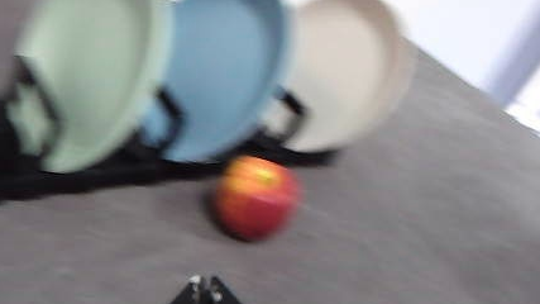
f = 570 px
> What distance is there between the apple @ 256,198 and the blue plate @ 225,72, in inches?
5.5 inches
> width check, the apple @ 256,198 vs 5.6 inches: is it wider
No
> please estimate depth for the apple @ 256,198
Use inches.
19.6 inches
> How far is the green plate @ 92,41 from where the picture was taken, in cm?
53.5 centimetres
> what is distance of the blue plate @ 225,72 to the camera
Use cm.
56.2 centimetres
